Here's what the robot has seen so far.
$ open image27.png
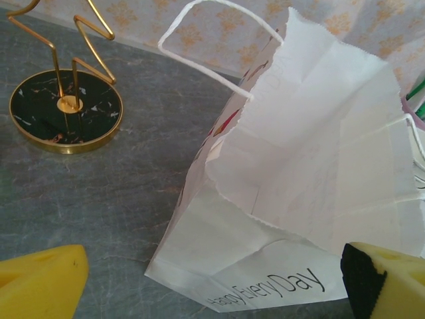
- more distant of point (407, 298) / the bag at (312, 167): The bag at (312, 167)
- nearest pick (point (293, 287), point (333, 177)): Point (293, 287)
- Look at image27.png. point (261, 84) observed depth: 30.0cm
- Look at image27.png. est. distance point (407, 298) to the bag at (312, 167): 24.3cm
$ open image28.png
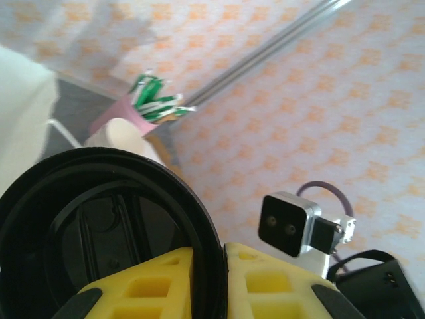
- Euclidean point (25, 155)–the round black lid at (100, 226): 20.3cm
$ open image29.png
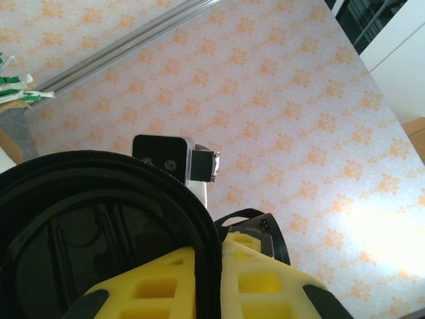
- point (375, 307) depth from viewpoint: 65.4cm
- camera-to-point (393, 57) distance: 208.7cm
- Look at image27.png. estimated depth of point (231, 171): 43.5cm
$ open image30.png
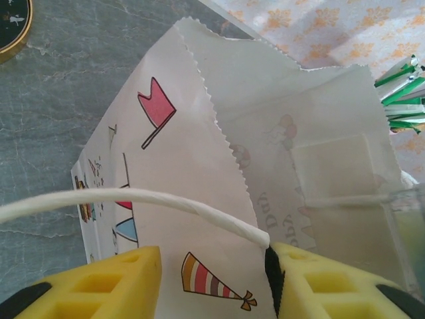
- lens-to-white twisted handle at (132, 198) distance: 9.2cm
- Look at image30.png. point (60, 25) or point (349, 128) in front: Point (349, 128)
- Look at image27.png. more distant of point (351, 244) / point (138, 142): Point (138, 142)
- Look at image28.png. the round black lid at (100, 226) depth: 10.3cm
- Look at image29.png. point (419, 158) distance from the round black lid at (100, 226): 79.6cm
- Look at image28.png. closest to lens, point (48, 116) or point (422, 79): Point (48, 116)
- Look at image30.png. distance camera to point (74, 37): 32.1cm
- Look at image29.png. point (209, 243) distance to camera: 8.3cm
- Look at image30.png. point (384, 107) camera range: 44.5cm
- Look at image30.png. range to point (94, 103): 31.8cm
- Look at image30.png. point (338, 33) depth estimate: 56.0cm
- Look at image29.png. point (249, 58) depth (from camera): 74.5cm
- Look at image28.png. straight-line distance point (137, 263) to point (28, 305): 4.6cm
